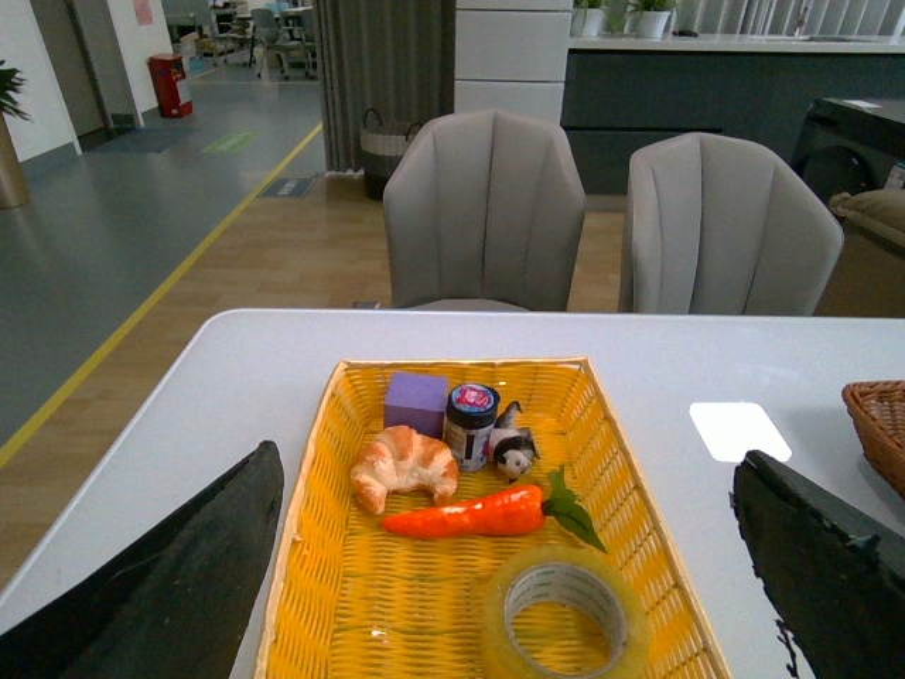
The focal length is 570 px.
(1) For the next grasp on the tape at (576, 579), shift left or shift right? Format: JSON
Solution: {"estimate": "right"}
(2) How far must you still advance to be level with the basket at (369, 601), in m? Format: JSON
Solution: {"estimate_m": 0.194}
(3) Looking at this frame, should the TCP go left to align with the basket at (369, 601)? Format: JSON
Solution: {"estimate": true}
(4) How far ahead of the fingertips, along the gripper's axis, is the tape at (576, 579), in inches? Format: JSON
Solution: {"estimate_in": 7.6}
